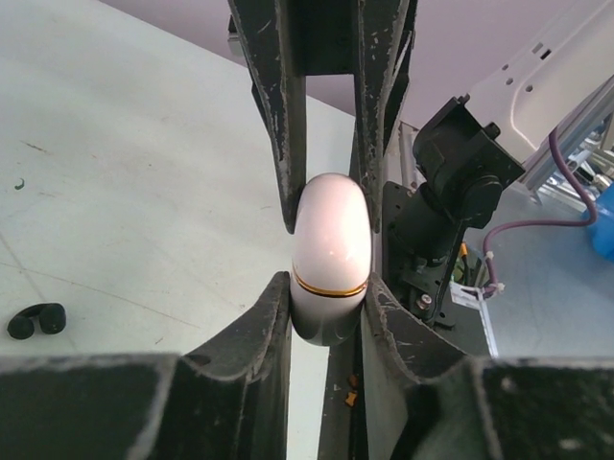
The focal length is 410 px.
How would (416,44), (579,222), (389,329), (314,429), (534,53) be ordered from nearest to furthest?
(389,329) → (314,429) → (534,53) → (416,44) → (579,222)

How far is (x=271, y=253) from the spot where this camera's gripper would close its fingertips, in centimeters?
21.2

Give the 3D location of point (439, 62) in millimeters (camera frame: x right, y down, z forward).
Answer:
(200, -252, 605)

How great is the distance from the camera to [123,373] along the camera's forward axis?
3.5cm

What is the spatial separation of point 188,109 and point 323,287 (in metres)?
0.403

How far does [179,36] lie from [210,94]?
179mm

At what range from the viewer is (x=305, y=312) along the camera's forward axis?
0.124 meters

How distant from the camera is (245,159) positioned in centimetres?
44.1

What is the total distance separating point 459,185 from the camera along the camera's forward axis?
32.8cm

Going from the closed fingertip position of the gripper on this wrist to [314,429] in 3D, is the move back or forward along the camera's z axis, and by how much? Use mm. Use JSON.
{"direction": "forward", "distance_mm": 112}

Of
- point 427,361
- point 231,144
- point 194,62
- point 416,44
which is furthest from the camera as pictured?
point 416,44

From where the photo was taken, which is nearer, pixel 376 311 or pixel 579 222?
pixel 376 311

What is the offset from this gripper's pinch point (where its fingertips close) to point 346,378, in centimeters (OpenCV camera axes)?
(2.1, 9.4, 16.2)

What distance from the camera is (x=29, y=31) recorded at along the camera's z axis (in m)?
0.460

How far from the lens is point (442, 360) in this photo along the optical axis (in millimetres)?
71

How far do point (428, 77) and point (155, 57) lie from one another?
1.266 ft

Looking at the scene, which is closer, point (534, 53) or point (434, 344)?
point (434, 344)

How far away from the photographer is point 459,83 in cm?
61.9

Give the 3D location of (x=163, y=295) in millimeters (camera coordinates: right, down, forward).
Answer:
(-98, 45, 291)

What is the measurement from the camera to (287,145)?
0.133 m

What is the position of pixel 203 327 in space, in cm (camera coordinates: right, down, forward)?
(-6.9, 6.6, 28.5)

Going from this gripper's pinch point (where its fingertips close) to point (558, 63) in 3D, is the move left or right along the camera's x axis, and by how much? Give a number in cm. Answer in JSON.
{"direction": "right", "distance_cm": 16.6}

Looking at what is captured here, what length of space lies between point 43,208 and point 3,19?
28.6cm

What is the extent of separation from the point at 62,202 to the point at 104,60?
23.4 centimetres

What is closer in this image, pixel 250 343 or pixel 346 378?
pixel 250 343

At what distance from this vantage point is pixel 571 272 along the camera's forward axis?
0.530 m

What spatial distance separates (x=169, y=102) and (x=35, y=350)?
1.002 ft
